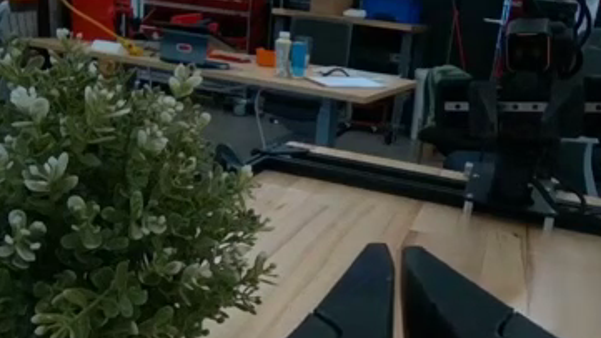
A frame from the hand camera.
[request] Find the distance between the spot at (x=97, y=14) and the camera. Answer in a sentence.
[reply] The spot at (x=97, y=14) sits about 110.7 inches away.
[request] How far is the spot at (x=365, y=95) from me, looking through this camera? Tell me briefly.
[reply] Approximately 81.5 inches.
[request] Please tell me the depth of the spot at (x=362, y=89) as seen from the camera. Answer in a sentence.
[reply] Its depth is about 85.9 inches.
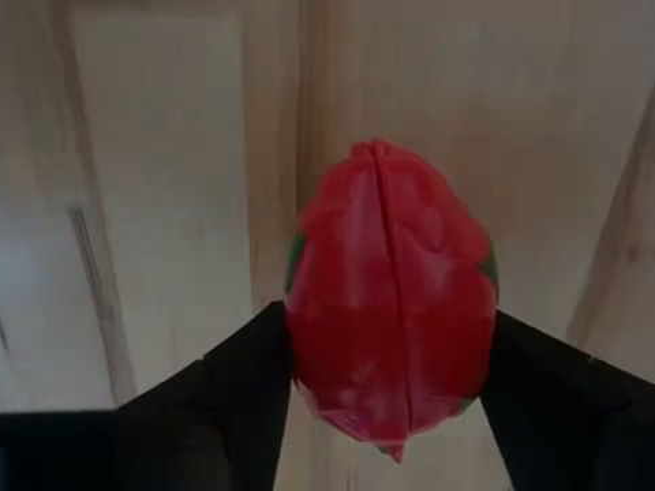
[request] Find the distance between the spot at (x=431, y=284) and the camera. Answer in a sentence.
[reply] The spot at (x=431, y=284) sits about 3.0 inches away.
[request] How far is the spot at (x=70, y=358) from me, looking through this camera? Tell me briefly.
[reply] Approximately 6.1 inches.
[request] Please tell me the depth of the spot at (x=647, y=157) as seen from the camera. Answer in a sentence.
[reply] Its depth is about 4.0 inches.
